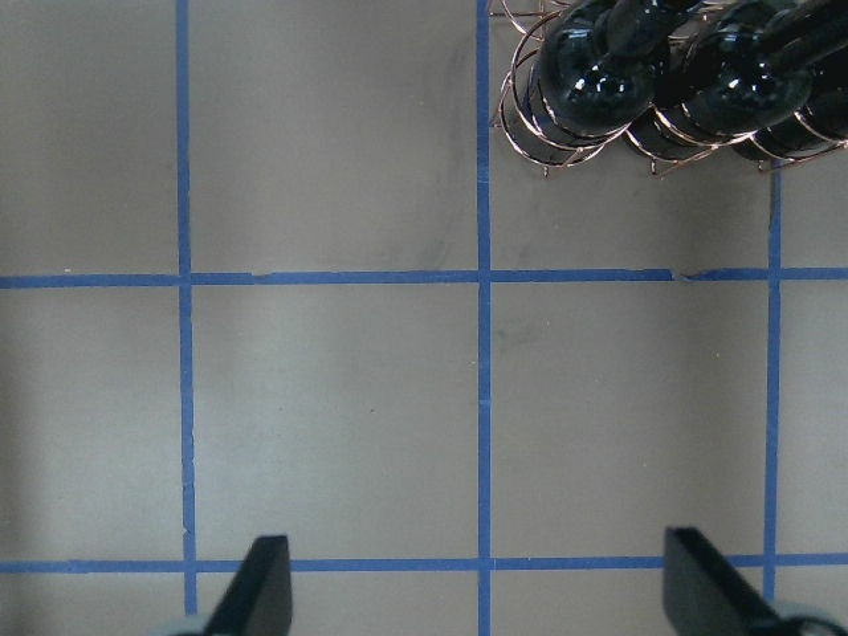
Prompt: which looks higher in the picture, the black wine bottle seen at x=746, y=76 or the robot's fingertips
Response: The black wine bottle seen at x=746, y=76 is higher in the picture.

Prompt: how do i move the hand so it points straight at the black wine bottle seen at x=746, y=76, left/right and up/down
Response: Slide 6.2 inches right and 6.8 inches up.

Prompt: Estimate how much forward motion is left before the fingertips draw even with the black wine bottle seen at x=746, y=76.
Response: Around 7.2 inches to go.

